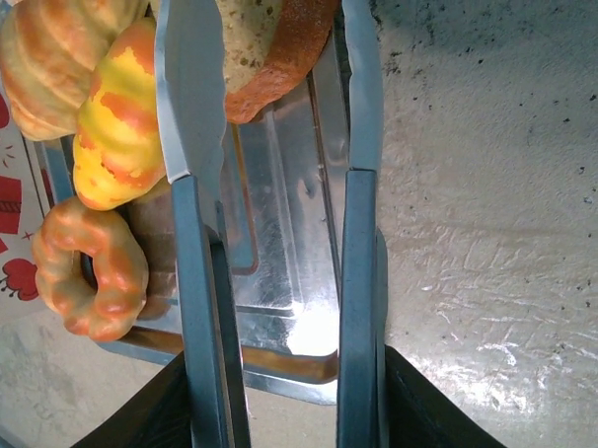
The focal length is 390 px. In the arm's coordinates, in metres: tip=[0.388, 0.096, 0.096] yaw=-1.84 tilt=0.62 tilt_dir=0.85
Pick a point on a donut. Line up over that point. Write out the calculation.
Donut: pixel (103, 313)
Spot straight below the gripper: (288, 366)
Error right in the picture ≈ -0.189 m
Error up in the picture ≈ -0.055 m (measured in the arm's xy plane; from this camera angle, the point appears above the landing spot)
Picture right, in the arm's axes = (cos(yaw), sin(yaw)) = (cos(-1.84), sin(-1.84)) = (-0.266, -0.964)
Picture up, in the arm's axes = (-sin(yaw), cos(yaw)) = (0.964, -0.266)
Move = error right × picture right + error up × picture up = -0.189 × (-0.266, -0.964) + (-0.055) × (0.964, -0.266) = (-0.003, 0.197) m
New position = tip + move = (0.388, 0.096) + (-0.003, 0.197) = (0.385, 0.293) m
Length of the move = √((-0.003)² + 0.197²) = 0.197 m
Lined up already (within 0.02 m)? 0.197 ≥ 0.02, so no
